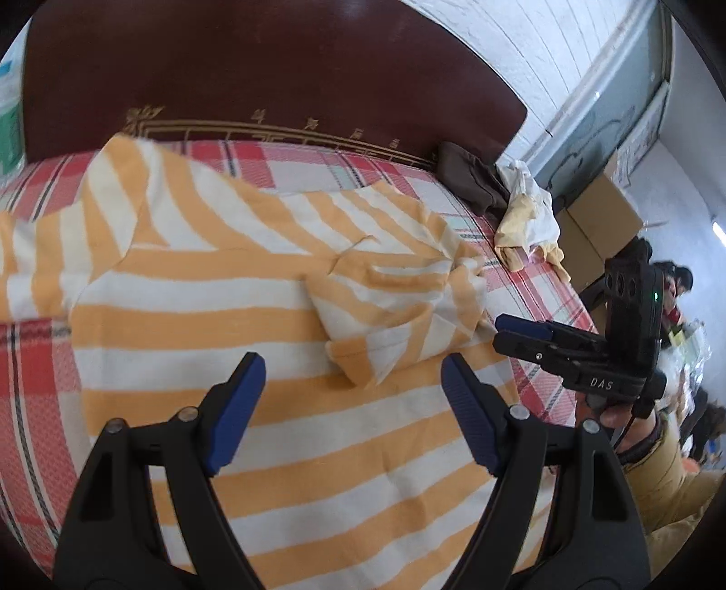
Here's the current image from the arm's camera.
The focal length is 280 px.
(1) ok so the orange-and-white striped shirt @ (254, 327) and the surface at (327, 209), which one is further away from the camera in this shot
Solution: surface at (327, 209)
(2) ok so the surface at (319, 226) and the surface at (168, 295), which one is further away from the camera in this shot
Solution: surface at (319, 226)
(3) ok so the surface at (476, 233) and the surface at (511, 425), which one is further away from the camera in this shot
Solution: surface at (476, 233)
